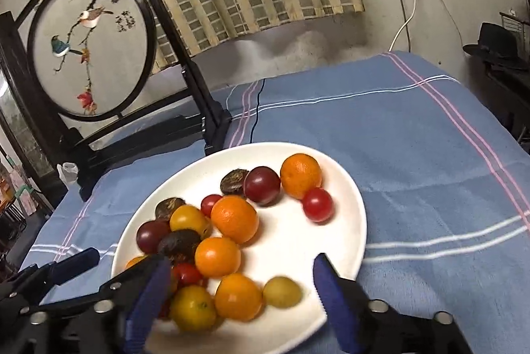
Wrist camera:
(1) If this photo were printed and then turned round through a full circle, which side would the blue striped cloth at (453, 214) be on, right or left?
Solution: right
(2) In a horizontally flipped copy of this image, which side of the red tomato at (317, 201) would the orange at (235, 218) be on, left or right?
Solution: right
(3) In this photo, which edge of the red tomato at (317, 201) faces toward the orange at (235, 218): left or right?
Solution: left
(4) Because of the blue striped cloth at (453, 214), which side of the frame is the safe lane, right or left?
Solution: left
